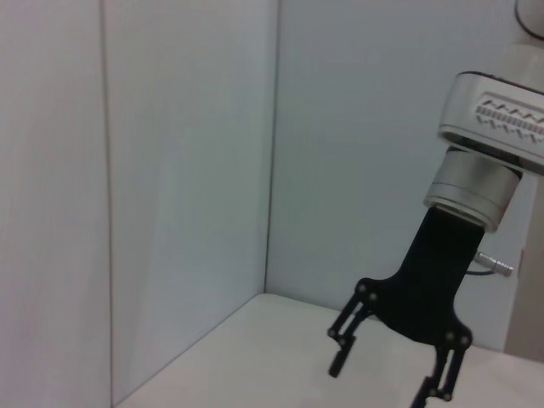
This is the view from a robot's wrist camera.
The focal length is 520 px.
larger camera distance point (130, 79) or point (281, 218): point (281, 218)
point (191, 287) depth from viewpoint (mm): 667
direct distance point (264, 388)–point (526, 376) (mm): 359
